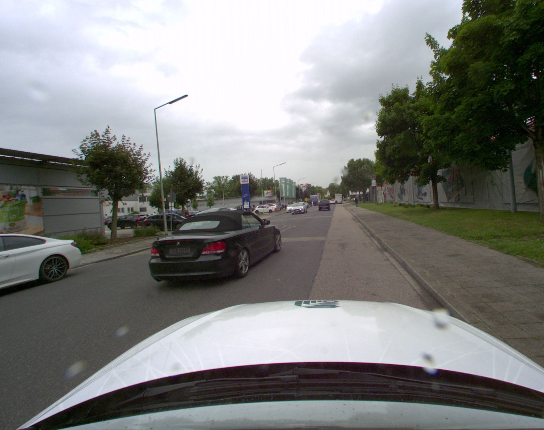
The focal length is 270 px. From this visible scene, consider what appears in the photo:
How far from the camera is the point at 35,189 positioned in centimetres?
1708

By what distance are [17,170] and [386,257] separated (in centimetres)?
1908

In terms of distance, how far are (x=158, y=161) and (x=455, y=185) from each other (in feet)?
68.6

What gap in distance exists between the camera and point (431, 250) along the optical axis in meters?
6.36

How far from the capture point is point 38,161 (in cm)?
1726

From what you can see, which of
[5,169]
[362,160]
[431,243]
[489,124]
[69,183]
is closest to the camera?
[431,243]

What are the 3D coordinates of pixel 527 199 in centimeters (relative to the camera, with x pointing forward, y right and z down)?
(1095, 1198, -70)

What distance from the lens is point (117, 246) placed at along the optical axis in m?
15.6

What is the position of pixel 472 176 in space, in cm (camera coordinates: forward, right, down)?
(1573, 1310, -243)

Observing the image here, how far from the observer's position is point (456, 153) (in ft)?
29.7

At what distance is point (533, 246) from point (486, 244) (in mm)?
1063

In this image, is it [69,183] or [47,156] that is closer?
[47,156]

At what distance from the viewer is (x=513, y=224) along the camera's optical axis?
7.83 meters

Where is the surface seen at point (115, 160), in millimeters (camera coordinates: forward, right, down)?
(17566, -9063, -3272)

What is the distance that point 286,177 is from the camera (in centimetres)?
5655

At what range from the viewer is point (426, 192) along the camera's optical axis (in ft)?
81.1

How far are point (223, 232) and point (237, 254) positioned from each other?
0.55 m

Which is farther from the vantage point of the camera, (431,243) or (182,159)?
(182,159)

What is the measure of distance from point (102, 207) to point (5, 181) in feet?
18.9

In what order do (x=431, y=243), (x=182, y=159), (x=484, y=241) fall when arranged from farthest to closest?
1. (x=182, y=159)
2. (x=431, y=243)
3. (x=484, y=241)

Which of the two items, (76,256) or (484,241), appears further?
(76,256)

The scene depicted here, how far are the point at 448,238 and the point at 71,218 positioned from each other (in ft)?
68.7

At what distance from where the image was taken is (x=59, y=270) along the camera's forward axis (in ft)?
26.8
